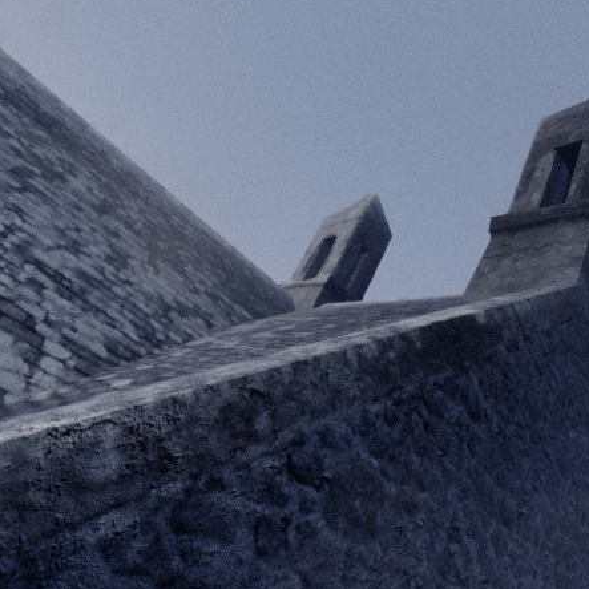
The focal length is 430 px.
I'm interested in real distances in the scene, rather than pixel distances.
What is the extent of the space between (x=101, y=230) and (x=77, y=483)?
491 cm

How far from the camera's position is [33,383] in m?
3.44

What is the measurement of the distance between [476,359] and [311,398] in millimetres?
1537

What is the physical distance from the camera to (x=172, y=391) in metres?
1.76

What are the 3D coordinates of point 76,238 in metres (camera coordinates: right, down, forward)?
(-2.64, -0.67, 5.16)

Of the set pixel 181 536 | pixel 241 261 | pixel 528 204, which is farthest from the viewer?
pixel 241 261

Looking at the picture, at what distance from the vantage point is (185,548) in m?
1.62

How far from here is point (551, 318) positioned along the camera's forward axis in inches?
153

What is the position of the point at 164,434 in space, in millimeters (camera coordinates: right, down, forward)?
(-500, 540, 1631)

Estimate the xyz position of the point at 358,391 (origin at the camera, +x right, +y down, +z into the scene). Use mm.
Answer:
(340, 518, 2249)

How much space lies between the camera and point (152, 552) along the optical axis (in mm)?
1541

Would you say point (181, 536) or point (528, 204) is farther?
point (528, 204)

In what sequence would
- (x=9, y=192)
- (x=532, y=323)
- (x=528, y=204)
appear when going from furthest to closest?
(x=528, y=204) > (x=9, y=192) > (x=532, y=323)

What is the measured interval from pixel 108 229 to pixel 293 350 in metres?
4.48

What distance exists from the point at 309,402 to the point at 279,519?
53cm

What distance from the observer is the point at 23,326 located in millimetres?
3726

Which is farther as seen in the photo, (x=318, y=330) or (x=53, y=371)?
(x=318, y=330)

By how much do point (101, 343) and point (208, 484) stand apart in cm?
309

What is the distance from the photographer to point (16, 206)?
4714 mm

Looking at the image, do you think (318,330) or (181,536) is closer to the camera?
(181,536)

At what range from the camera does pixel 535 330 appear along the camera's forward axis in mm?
3641

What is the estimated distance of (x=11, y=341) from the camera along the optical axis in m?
3.54

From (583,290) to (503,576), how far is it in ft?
9.71
